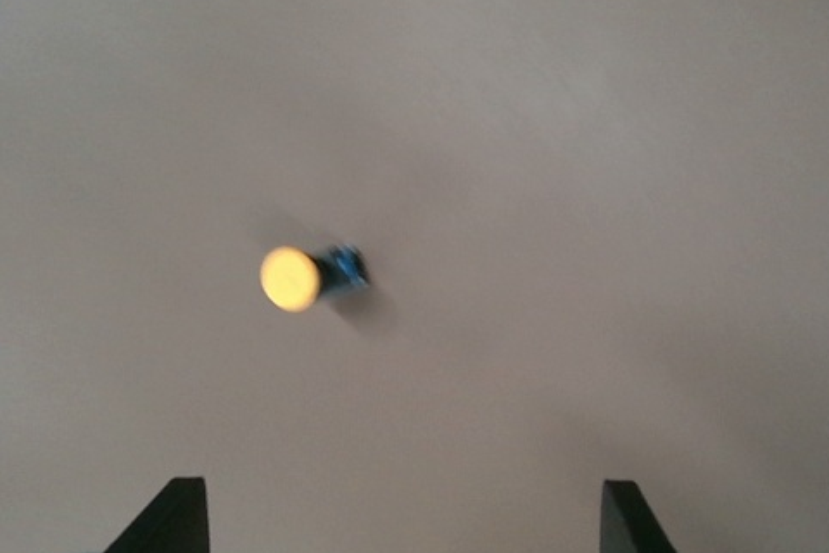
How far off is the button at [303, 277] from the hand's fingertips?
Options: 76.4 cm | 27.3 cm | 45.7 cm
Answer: 27.3 cm
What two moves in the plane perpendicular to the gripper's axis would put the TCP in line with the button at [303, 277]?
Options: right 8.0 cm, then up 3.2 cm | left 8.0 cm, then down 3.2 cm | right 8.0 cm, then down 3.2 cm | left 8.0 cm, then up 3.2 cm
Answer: left 8.0 cm, then up 3.2 cm
